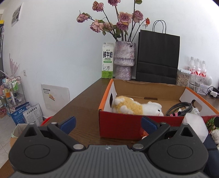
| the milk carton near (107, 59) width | 0.070 meters |
